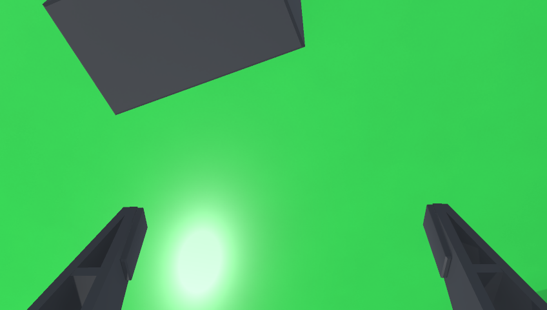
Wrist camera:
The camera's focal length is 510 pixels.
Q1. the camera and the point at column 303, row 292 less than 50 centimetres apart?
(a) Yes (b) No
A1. (a)

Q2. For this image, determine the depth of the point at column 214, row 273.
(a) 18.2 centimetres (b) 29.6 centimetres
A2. (b)

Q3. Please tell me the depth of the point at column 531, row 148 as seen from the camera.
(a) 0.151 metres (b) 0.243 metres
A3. (b)

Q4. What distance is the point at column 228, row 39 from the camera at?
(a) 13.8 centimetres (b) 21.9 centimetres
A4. (a)

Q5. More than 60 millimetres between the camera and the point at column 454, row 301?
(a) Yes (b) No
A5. (a)

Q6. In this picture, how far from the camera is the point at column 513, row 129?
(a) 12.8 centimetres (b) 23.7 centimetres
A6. (b)

